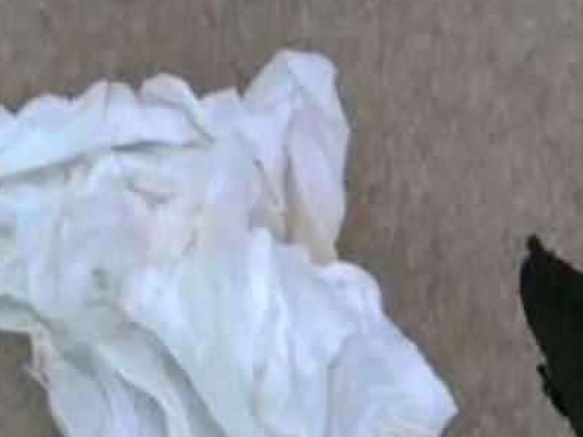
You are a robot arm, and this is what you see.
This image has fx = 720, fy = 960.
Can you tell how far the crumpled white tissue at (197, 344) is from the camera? About 0.148 m from the camera.
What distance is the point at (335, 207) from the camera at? Maybe 0.155 m.
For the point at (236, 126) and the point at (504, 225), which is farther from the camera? My answer is the point at (504, 225).
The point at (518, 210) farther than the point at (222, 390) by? By about 0.038 m.
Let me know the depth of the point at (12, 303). Roughly 0.148 m from the viewpoint.
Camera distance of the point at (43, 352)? 0.149 m.
